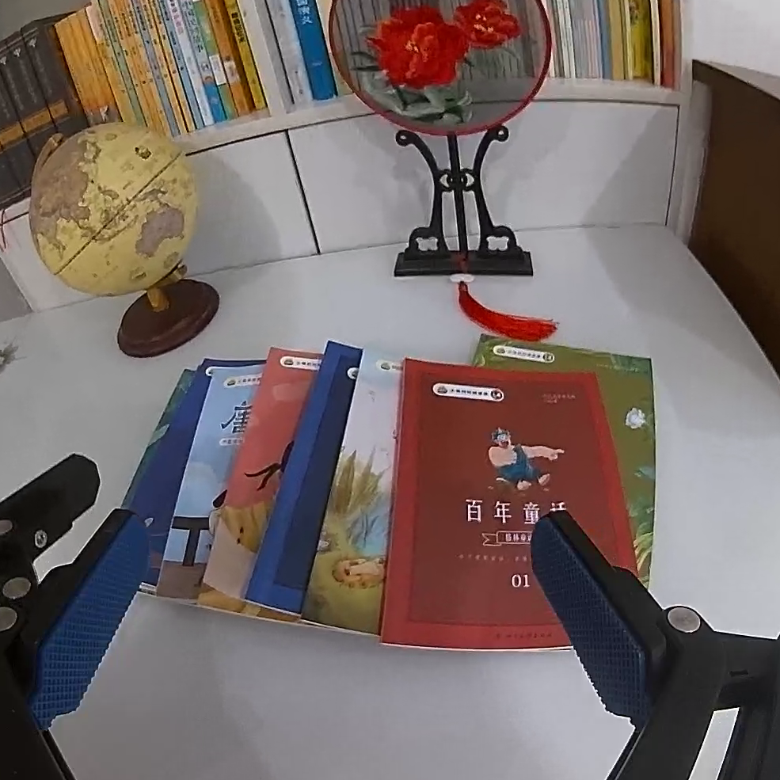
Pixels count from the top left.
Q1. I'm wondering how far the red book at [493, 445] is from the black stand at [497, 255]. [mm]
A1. Just about 271 millimeters.

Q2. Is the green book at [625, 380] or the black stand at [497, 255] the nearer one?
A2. That would be the green book.

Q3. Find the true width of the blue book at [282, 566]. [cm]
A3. 3 centimeters, roughly.

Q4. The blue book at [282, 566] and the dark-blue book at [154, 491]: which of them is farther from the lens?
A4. Farther: the dark-blue book

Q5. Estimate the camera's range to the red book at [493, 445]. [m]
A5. Roughly 0.35 meters.

